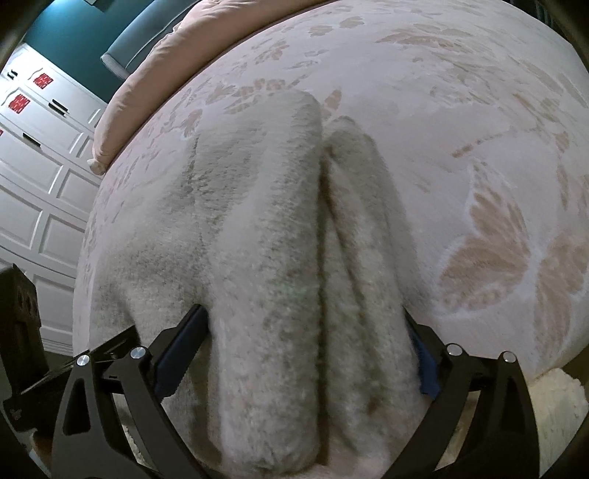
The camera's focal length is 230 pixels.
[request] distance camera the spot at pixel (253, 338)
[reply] 7.5 centimeters
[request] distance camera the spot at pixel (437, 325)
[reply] 8.0 centimeters
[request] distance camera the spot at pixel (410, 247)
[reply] 9.8 centimeters
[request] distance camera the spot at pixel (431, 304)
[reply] 8.5 centimeters
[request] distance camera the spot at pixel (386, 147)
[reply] 12.3 centimeters
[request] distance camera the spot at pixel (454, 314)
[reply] 7.7 centimeters
